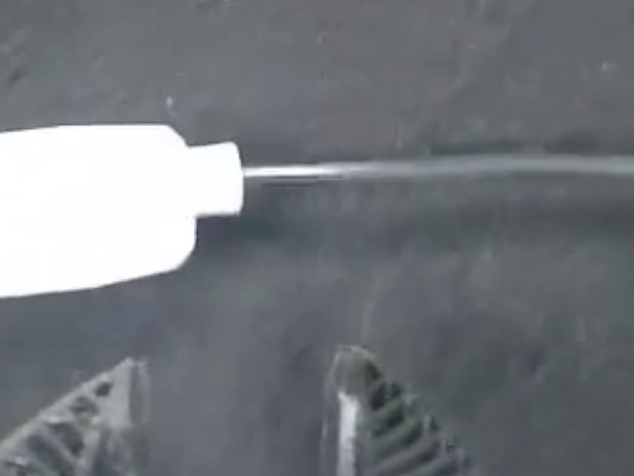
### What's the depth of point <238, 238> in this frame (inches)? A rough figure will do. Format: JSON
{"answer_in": 6}

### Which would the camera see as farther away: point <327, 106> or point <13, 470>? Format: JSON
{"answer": "point <327, 106>"}

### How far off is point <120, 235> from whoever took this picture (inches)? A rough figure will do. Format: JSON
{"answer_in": 5}

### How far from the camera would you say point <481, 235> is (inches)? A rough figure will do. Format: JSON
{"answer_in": 6}

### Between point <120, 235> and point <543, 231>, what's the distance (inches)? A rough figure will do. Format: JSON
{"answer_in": 3}

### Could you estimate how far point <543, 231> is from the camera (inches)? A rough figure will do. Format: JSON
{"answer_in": 6}

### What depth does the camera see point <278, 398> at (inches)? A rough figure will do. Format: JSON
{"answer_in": 6}

